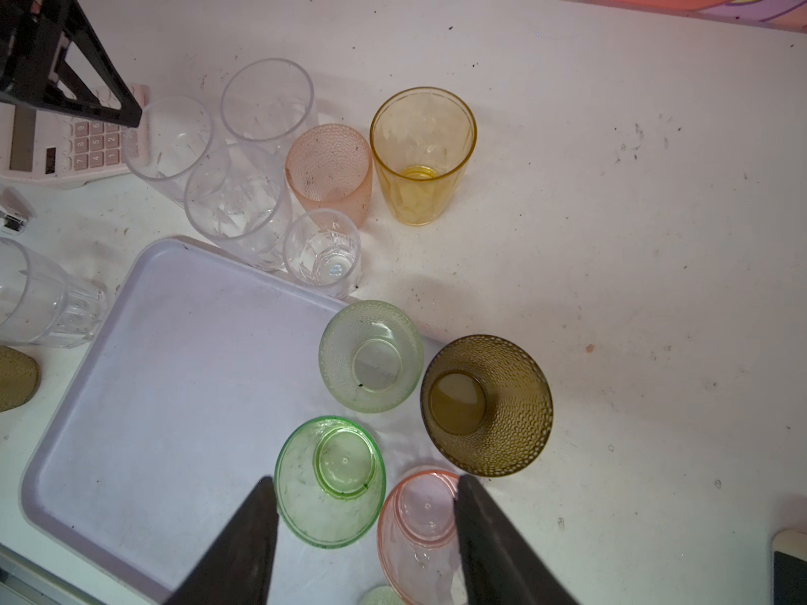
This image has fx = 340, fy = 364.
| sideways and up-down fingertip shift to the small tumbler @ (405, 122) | right 0.043 m; up 0.086 m |
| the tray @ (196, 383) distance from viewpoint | 0.323 m |
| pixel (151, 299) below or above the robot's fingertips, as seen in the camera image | above |
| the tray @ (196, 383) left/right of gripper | left |
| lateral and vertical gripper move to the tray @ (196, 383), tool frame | left 0.153 m; down 0.122 m |
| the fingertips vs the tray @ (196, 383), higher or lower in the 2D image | lower |
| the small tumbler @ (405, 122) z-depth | 0.296 m |
